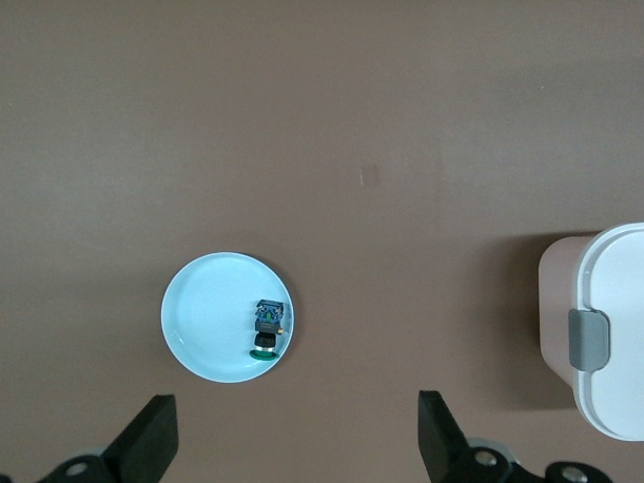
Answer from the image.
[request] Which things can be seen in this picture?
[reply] There is a plate, a small toy figure, a lidded container and two gripper fingers.
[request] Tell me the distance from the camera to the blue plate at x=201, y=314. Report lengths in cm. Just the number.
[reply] 58.0
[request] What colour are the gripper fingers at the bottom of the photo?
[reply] Black
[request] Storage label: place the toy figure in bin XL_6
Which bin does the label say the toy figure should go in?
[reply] Bin XL_6
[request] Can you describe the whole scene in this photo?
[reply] A plain brownish surface is seen from above, with a round light blue plate holding a small toy figure. A lidded container with a grey latch sits at the right edge. Two dark gripper fingers reach in from the bottom.
